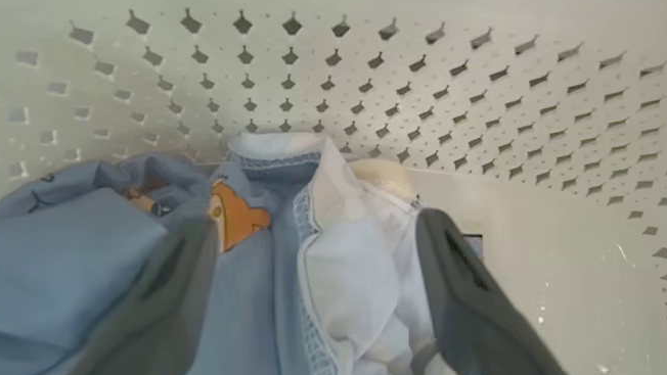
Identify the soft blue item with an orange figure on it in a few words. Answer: A piece of blue printed fabric
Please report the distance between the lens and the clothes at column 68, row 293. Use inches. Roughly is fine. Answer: 5 in
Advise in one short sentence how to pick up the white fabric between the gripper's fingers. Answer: Pinch a raised fold of the fabric and lift it slowly so it doesn't drag other pieces along.
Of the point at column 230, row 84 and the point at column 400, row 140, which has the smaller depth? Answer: the point at column 230, row 84
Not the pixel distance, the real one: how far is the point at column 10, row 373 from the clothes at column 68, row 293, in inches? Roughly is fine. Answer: 1 in
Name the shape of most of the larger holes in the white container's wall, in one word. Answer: Diamond
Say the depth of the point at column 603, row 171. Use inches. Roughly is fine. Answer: 8 in
